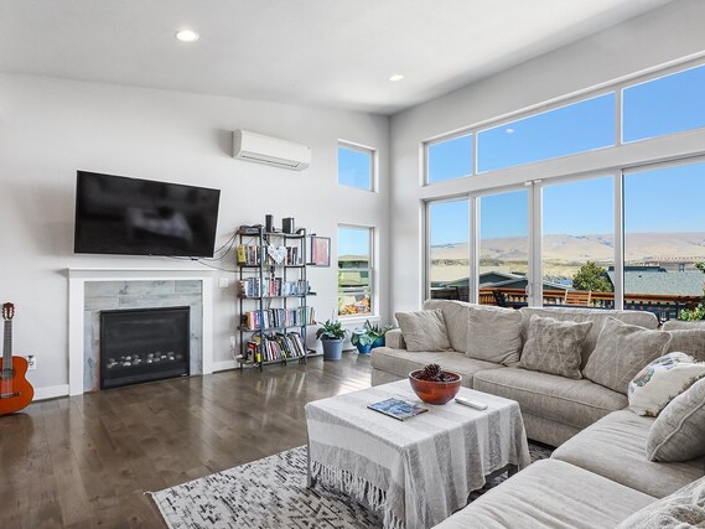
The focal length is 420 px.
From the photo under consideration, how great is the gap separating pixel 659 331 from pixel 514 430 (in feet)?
4.06

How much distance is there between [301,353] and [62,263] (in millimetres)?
2837

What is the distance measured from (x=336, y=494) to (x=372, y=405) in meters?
0.54

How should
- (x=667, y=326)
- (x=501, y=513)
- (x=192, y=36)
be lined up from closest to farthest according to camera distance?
1. (x=501, y=513)
2. (x=667, y=326)
3. (x=192, y=36)

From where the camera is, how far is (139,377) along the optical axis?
443cm

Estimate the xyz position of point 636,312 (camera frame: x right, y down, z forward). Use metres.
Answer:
(2.10, 0.36, 3.21)

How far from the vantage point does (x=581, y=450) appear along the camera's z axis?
1.90 meters

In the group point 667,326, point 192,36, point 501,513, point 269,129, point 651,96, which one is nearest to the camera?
point 501,513

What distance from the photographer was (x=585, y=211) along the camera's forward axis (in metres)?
4.66

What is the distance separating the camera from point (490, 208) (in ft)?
18.3

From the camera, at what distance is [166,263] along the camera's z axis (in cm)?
470

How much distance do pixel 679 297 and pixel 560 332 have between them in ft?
5.63

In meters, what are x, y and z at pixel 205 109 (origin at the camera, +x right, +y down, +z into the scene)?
(-1.74, -1.82, 4.94)

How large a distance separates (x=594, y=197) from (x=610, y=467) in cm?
358

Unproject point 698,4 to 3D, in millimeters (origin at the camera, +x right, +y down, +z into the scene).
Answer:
(3006, -2266, 3792)

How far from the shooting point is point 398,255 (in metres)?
6.66

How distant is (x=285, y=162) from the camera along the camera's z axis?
18.0 feet

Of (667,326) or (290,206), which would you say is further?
(290,206)

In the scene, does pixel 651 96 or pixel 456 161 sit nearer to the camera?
pixel 651 96

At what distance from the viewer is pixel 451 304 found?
4.36 meters

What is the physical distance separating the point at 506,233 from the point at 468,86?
1.99 meters

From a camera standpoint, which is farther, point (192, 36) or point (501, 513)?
point (192, 36)

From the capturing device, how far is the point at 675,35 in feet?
12.9
